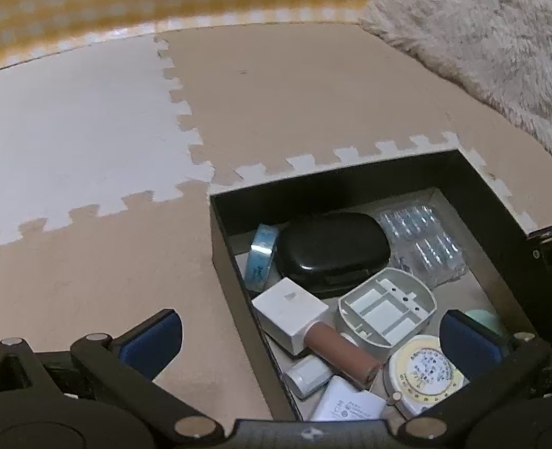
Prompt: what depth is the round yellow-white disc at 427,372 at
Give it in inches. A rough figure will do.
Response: Its depth is about 9 in.

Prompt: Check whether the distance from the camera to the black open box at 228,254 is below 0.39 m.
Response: yes

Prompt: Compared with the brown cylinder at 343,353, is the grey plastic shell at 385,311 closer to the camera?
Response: no

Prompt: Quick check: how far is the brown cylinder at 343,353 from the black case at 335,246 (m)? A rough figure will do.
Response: About 0.08 m, straight-line.

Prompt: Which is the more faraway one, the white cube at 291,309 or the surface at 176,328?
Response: That's the white cube at 291,309.

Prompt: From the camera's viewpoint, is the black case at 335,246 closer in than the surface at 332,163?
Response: yes

